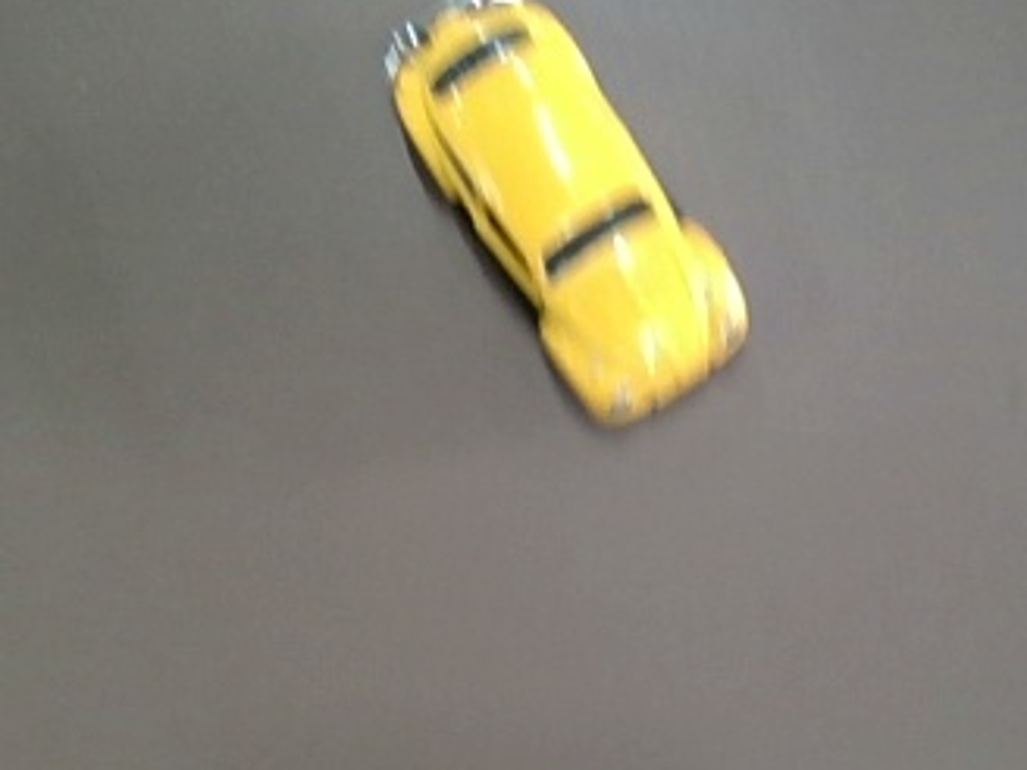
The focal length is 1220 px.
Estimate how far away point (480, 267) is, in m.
0.310
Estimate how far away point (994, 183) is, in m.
0.312
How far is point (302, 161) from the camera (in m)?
0.309
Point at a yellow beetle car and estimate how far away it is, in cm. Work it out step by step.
Location: (508, 123)
Edge pixels: (439, 11), (691, 388)
Apparent span = √((691 - 439)² + (388 - 11)²) = 453 px
Physical span ≈ 11.2 cm
Distance = focal length · physical span / apparent span = 1220 · 11.2 / 453 = 30.2 cm
